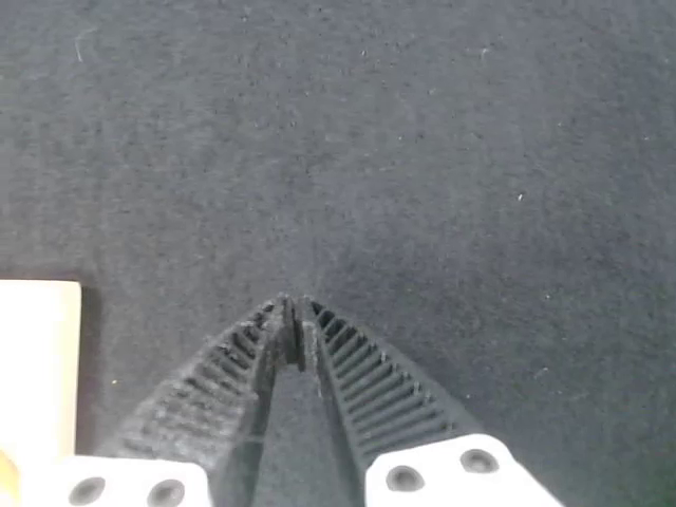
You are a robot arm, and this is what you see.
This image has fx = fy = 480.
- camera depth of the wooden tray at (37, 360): 13.7cm
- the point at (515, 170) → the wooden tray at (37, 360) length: 15.1cm
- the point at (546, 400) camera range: 14.0cm
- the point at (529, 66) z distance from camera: 15.1cm
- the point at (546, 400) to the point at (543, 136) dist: 7.9cm
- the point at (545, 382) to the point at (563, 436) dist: 1.6cm
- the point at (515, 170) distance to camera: 14.8cm
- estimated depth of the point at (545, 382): 14.1cm
